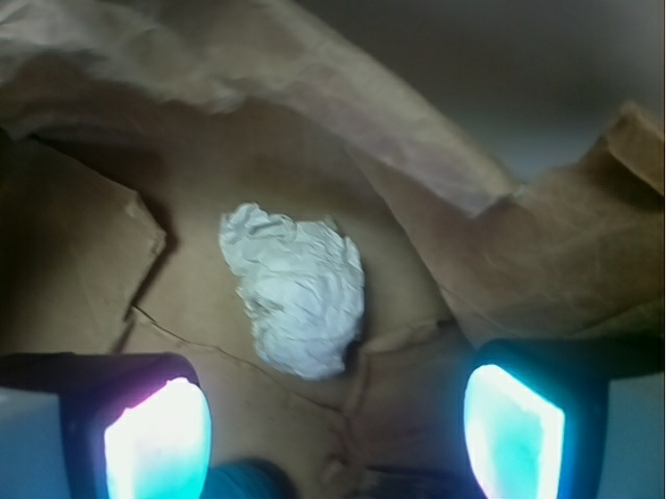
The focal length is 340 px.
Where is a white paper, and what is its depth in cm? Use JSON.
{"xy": [297, 292], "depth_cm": 10.0}
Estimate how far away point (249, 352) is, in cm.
14.4
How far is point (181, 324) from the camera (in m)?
0.149
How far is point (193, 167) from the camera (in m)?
0.152
